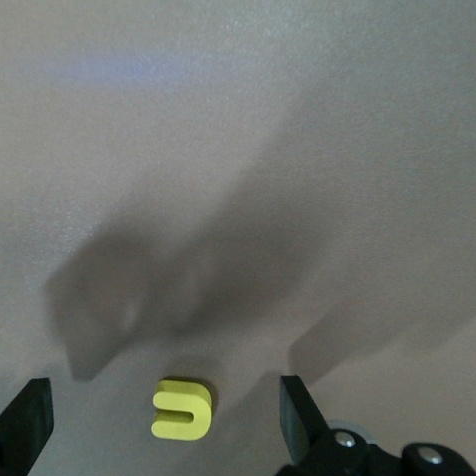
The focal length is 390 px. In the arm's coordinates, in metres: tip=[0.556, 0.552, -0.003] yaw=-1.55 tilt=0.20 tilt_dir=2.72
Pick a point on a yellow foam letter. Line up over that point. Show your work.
Yellow foam letter: at (182, 410)
Where the gripper would land: (166, 382)
Error right in the image ≈ 0.007 m
Error up in the image ≈ -0.006 m
Image right, in the arm's axes = (cos(yaw), sin(yaw)) = (cos(-1.55), sin(-1.55)) = (0.021, -1.000)
Image up, in the arm's axes = (-sin(yaw), cos(yaw)) = (1.000, 0.021)
Move = error right × image right + error up × image up = 0.007 × (0.021, -1.000) + (-0.006) × (1.000, 0.021) = (-0.006, -0.007) m
Goal = tip + move = (0.556, 0.552) + (-0.006, -0.007) = (0.550, 0.545) m
Length of the move = √((-0.006)² + (-0.007)²) = 0.009 m
Lined up before the move (within 0.02 m)? 0.009 < 0.02, so yes
